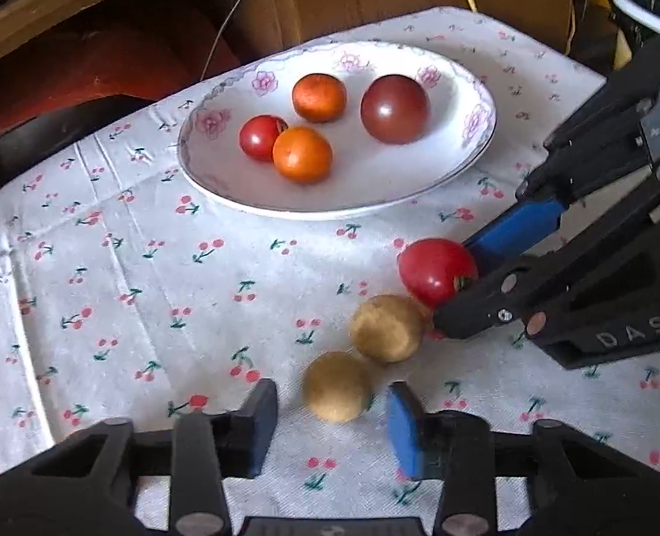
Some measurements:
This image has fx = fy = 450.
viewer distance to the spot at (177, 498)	65 millimetres
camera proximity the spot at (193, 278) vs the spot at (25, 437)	the spot at (25, 437)
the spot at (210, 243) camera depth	233 millimetres
